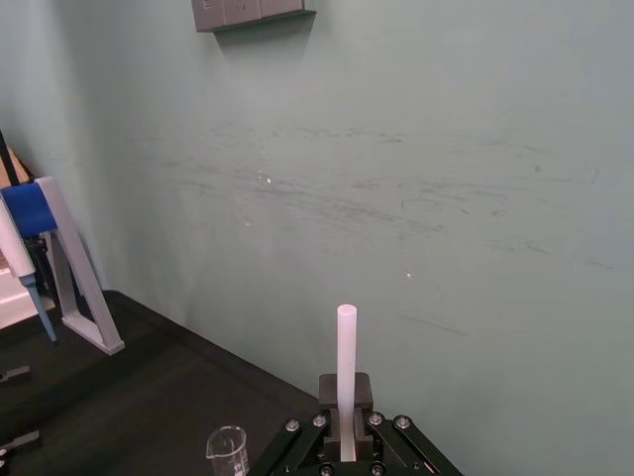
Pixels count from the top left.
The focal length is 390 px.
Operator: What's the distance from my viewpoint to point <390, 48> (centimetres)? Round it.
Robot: around 57 centimetres
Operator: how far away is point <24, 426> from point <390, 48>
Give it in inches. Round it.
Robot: around 28 inches
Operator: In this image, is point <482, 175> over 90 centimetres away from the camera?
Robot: no
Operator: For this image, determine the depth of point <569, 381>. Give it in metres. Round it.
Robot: around 0.58 metres
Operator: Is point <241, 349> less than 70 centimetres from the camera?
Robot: no
